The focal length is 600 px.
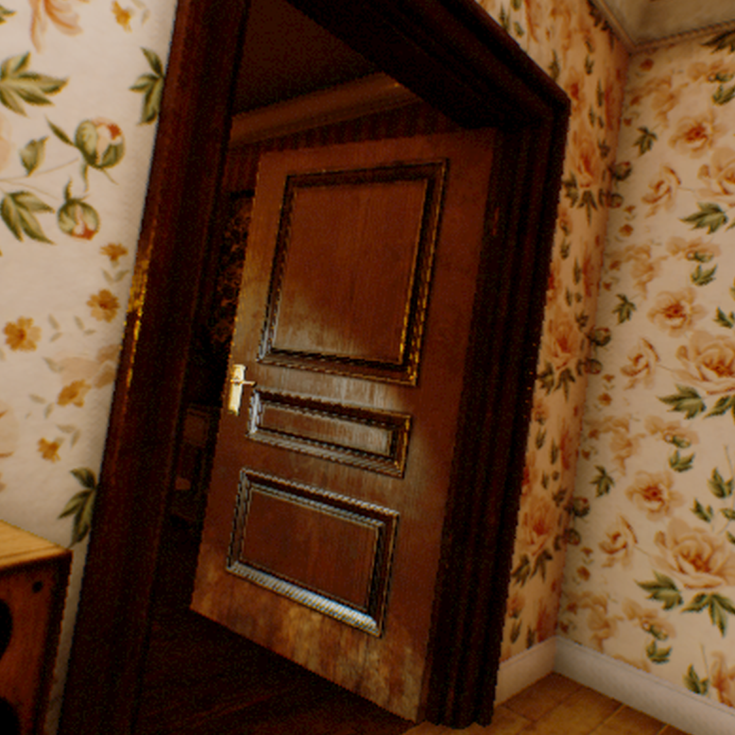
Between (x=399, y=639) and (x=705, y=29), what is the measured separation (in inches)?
115

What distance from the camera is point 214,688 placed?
7.56 feet

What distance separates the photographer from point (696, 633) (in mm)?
2535

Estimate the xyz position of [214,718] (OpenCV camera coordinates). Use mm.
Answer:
(-527, 1200, 2120)

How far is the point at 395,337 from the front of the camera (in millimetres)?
2458

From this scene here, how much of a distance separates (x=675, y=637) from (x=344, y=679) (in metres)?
1.38

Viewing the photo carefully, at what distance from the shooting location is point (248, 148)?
195 inches

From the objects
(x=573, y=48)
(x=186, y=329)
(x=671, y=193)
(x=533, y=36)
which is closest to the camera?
(x=186, y=329)

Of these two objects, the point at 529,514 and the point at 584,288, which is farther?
the point at 584,288

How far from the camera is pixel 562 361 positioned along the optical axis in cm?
269

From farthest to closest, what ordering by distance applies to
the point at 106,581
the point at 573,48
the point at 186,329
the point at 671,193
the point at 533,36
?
the point at 671,193, the point at 573,48, the point at 533,36, the point at 186,329, the point at 106,581

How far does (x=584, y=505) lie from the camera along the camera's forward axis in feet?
9.43

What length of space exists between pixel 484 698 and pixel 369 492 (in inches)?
34.2

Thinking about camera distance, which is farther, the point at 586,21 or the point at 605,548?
the point at 605,548

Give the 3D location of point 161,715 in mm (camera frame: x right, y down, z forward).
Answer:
(-701, 1174, 2094)

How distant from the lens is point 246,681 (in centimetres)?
239

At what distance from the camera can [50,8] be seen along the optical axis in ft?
3.32

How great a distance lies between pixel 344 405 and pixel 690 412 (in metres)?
1.48

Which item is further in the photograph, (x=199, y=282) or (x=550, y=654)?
(x=550, y=654)

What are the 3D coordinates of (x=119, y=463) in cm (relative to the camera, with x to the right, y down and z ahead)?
(-47, 18, 114)

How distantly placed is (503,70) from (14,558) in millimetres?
2042

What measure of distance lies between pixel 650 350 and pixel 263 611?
2087 mm

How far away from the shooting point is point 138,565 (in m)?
1.24
